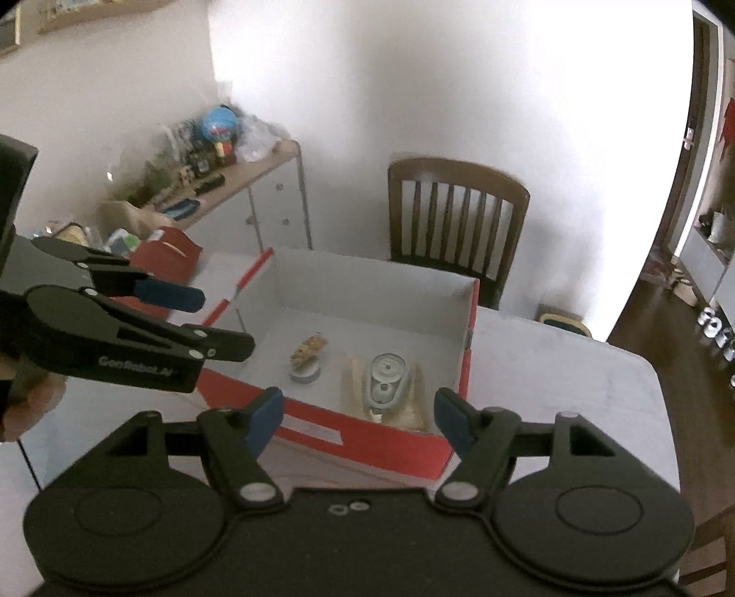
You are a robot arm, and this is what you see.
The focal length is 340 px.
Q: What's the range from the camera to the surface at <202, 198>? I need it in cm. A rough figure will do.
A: around 81 cm
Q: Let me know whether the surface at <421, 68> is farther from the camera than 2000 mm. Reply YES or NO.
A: NO
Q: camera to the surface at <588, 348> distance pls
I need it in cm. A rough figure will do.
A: around 42 cm
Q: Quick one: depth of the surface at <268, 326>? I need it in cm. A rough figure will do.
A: around 48 cm
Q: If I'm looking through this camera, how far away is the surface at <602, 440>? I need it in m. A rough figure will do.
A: around 0.07 m
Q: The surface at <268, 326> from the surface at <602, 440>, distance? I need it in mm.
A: around 452 mm
